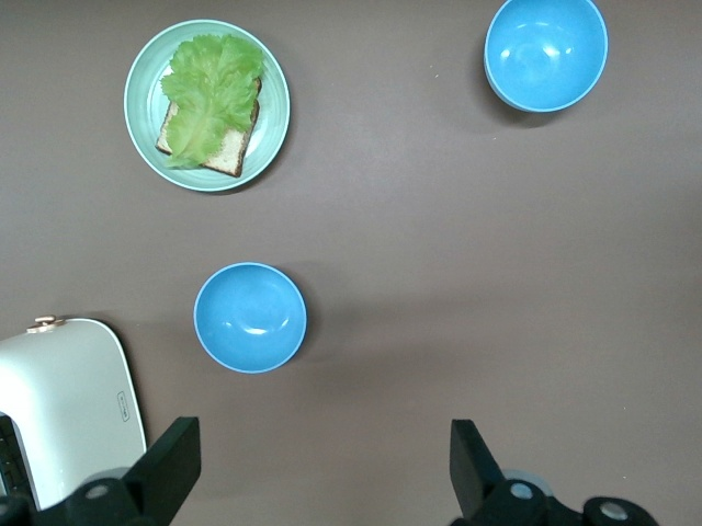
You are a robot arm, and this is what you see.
Prompt: For this image, determine the depth of pixel column 106, row 53. Report lengths in metres.
Response: 0.527 m

Prompt: Where along the depth axis is pixel column 377, row 375, counting from the camera? Report lengths in metres.
Response: 0.564 m

Prompt: Depth of pixel column 585, row 47 from the viewer? Report lengths in metres.
Response: 0.491 m

Prompt: Depth reading at pixel column 95, row 179? Report lengths in metres.
Response: 0.544 m

Prompt: Work out how far pixel column 377, row 375 is from pixel column 585, row 47. Report lengths in metres.
Response: 0.471 m

